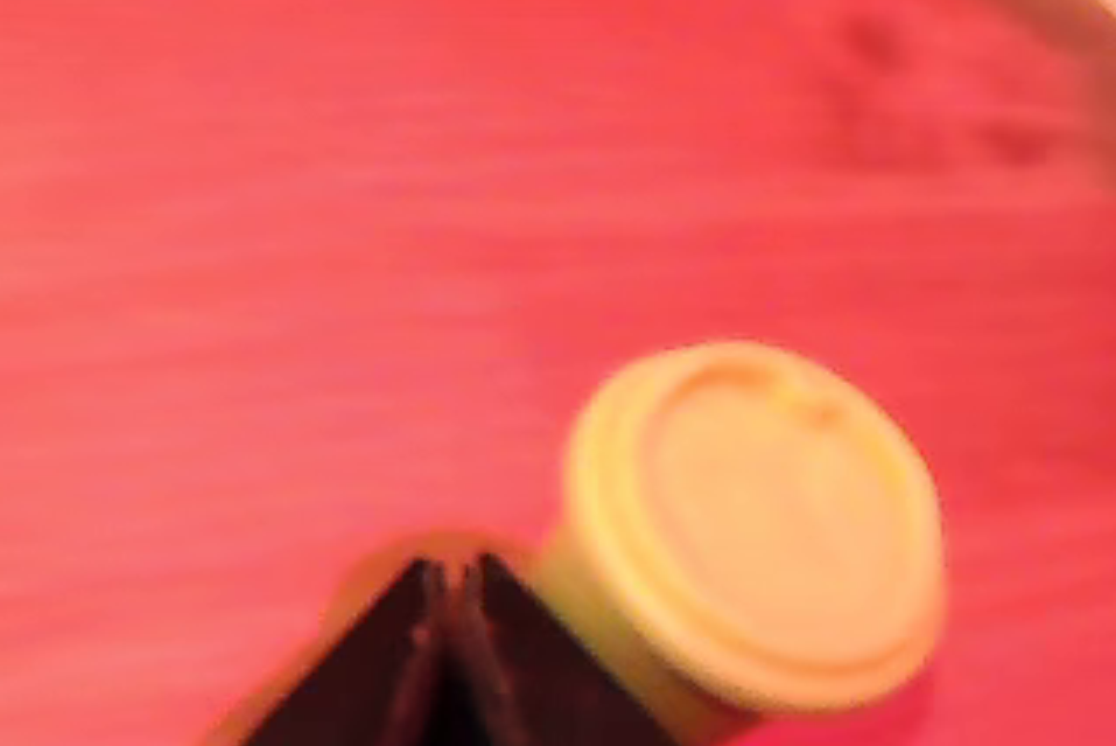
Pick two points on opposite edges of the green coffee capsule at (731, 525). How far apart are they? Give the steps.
Physical size ≈ 3.0 cm
Edges: (600, 390), (893, 692)
Apparent size = sqrt((893 - 600)^2 + (692 - 390)^2) = 421 px
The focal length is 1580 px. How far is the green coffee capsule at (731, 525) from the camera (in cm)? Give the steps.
Distance from the camera = focal length * physical size / apparent size = 1580 * 3.0 / 421 = 11.3 cm
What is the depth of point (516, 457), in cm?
15.6
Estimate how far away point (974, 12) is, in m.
0.240
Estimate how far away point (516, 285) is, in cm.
17.1
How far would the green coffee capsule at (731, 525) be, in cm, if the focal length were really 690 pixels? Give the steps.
Distance from the camera = focal length * physical size / apparent size = 690 * 3.0 / 421 = 4.9 cm
